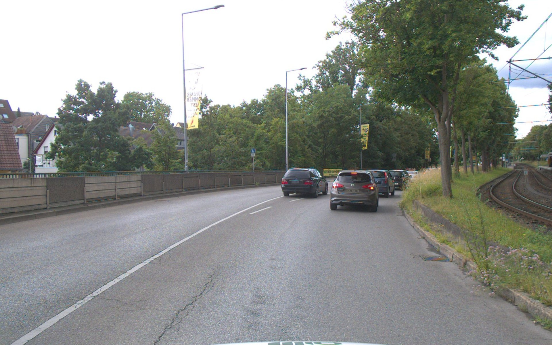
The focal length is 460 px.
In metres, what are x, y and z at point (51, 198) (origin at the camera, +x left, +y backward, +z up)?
(6.93, -14.07, -0.82)

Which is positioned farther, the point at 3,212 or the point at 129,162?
the point at 129,162

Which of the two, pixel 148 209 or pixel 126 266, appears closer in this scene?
pixel 126 266

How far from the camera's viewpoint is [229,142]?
48.0 metres

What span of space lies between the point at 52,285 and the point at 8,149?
5168 cm

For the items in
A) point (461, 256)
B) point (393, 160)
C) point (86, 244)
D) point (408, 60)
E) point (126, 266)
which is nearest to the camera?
point (126, 266)

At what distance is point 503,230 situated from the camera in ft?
32.0

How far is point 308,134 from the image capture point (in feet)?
195

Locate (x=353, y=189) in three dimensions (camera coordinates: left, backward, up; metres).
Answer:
(-2.69, -17.18, -0.68)

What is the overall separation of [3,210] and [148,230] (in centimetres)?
409

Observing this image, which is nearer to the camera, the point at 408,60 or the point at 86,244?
the point at 86,244

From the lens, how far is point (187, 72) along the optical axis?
92.6 ft

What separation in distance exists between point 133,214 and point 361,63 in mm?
10033

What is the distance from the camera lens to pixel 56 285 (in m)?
5.94

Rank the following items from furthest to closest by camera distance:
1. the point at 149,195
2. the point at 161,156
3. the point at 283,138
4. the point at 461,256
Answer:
the point at 283,138 → the point at 161,156 → the point at 149,195 → the point at 461,256

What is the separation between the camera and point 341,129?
68145 millimetres

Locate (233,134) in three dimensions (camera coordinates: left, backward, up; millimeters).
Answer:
(5174, -50791, 3662)

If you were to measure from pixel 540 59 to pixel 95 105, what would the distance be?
26339 millimetres

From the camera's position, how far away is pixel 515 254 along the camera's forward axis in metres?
6.38

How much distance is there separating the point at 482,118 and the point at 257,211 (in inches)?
1917

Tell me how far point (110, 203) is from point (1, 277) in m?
10.6

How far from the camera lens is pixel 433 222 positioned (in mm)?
12557

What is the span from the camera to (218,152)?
151ft
